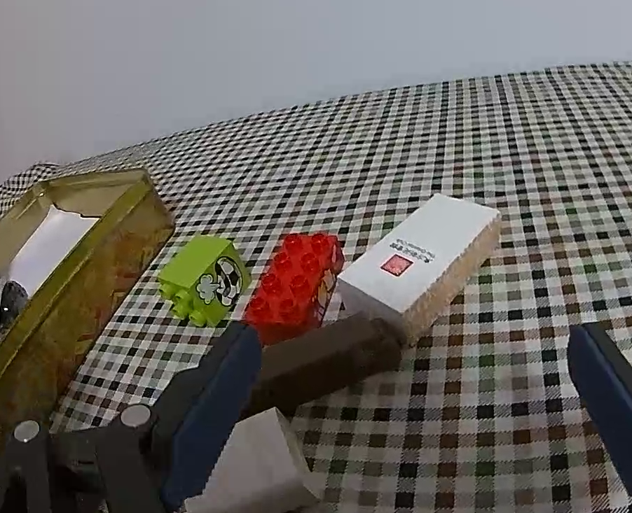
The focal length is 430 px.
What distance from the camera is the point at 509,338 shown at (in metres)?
0.182

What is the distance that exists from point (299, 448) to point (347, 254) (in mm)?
125

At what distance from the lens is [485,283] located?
212 millimetres

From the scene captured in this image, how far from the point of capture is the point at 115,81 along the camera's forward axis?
0.511 metres

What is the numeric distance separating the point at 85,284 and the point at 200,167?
20.3 centimetres

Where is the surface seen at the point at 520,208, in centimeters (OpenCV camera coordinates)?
(12.5, -2.8, 24.3)

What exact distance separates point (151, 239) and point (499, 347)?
25.4cm

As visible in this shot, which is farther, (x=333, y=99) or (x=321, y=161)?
(x=333, y=99)

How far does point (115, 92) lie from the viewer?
0.521 meters

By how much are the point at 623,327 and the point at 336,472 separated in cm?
14.2

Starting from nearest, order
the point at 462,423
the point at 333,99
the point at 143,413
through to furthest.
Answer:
the point at 143,413 < the point at 462,423 < the point at 333,99

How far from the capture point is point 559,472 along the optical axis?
0.128m

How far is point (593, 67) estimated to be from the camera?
362 mm

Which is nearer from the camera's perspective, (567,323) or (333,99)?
(567,323)

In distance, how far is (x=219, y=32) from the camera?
0.446 m

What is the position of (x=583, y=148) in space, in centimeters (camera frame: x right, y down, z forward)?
(19.6, -7.8, 26.8)

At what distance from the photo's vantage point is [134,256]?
30.0 cm

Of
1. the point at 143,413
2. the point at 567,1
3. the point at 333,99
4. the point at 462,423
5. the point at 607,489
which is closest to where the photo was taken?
the point at 143,413

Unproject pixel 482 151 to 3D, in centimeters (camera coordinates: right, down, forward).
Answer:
(12.4, -7.9, 30.1)

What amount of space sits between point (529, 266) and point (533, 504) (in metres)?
0.127

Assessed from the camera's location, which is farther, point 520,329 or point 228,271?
point 228,271

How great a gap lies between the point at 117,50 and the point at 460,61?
432mm

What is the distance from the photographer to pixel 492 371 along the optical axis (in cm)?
17.3
